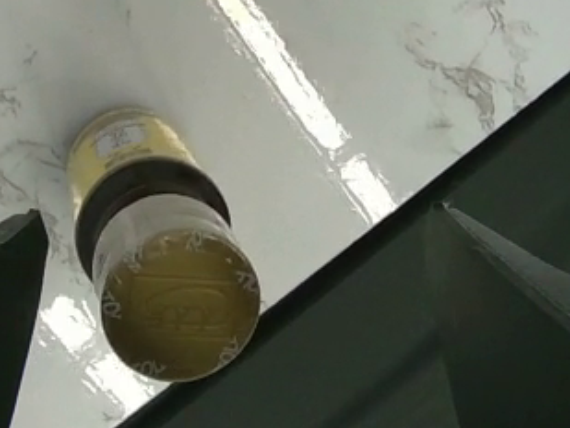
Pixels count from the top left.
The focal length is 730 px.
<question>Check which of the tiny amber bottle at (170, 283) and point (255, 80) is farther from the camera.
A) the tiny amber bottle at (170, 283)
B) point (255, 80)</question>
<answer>B)</answer>
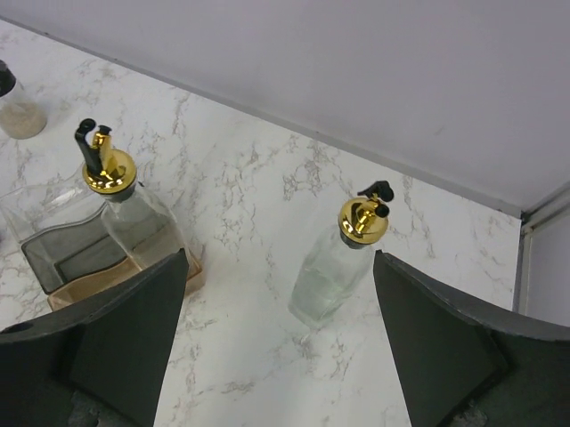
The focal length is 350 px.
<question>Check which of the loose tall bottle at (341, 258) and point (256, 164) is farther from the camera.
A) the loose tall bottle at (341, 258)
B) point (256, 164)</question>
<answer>B)</answer>
